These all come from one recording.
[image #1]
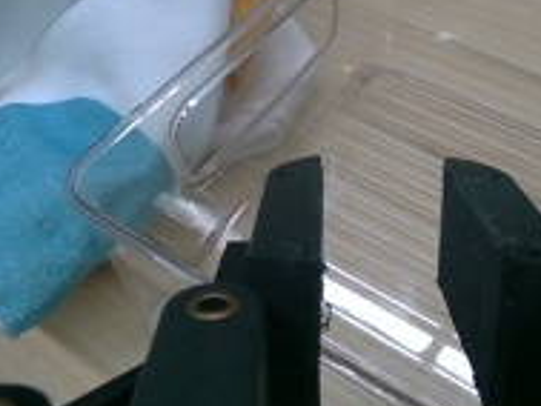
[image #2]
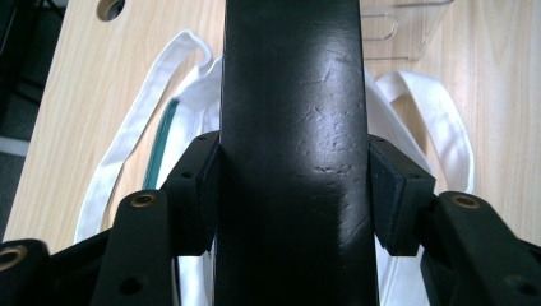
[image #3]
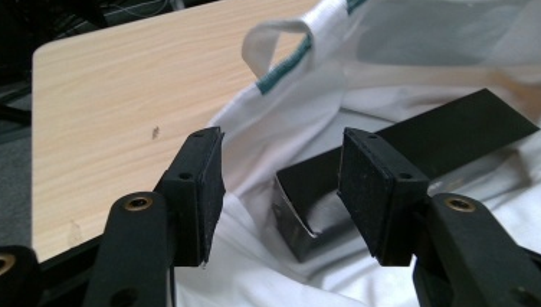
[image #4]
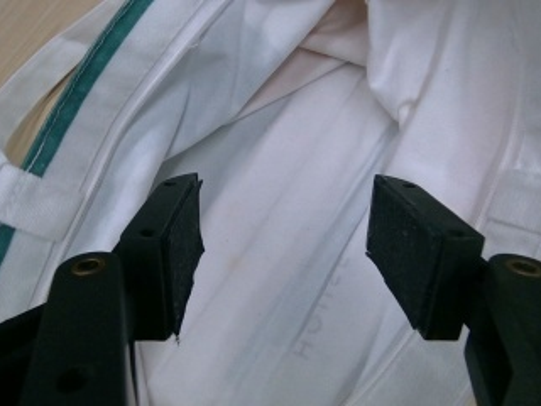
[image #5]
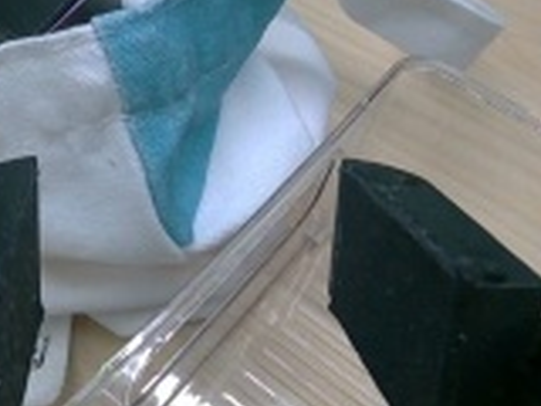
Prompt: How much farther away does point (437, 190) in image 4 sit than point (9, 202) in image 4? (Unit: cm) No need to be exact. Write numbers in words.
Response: three centimetres

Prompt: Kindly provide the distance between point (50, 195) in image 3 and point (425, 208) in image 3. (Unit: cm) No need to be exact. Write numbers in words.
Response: twenty-eight centimetres

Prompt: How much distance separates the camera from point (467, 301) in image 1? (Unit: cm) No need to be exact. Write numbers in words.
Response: nine centimetres

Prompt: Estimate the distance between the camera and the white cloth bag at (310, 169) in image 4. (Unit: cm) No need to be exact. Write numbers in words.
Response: twenty-two centimetres

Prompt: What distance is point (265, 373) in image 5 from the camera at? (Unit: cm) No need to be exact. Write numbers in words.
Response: twenty-three centimetres

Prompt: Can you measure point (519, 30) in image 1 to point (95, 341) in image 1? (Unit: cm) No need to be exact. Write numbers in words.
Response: twenty centimetres

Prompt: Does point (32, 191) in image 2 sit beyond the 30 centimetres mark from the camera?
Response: yes

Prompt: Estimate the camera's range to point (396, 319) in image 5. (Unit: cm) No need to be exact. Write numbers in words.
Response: nine centimetres

